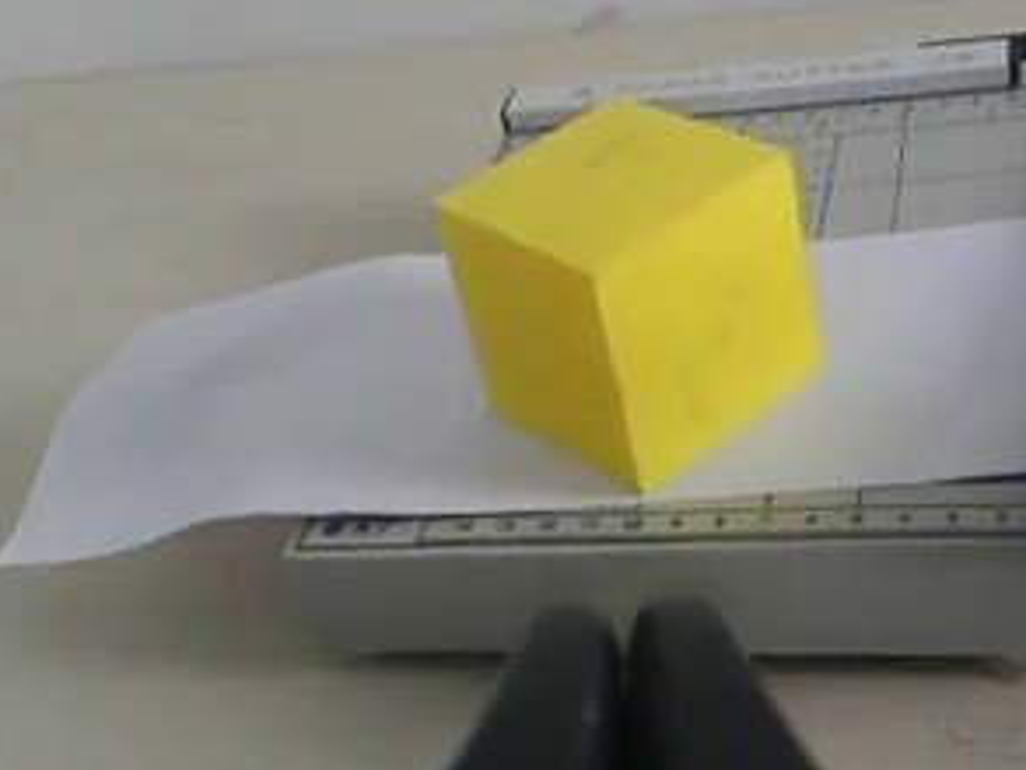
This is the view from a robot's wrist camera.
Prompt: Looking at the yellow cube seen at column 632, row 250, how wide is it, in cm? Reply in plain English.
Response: The yellow cube seen at column 632, row 250 is roughly 8.8 centimeters across.

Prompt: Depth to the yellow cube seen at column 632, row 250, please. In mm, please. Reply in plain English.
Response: In this image, the depth of the yellow cube seen at column 632, row 250 is roughly 369 millimeters.

